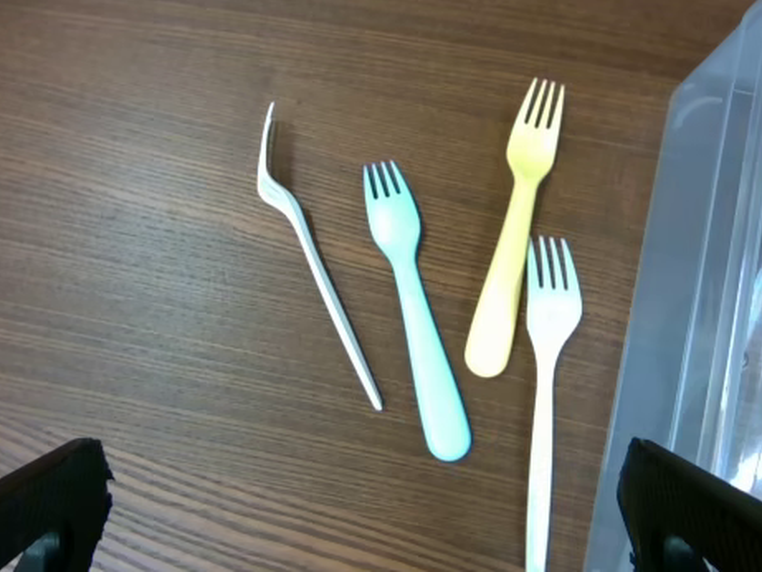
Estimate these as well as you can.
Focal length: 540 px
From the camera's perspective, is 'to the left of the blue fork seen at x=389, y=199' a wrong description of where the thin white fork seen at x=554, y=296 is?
yes
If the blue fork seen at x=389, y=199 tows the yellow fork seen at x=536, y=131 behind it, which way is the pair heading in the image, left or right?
left
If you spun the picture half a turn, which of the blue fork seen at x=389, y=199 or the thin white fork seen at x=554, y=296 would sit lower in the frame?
the blue fork
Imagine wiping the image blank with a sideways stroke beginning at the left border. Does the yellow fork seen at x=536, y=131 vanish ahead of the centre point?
no
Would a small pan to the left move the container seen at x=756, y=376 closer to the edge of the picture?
yes
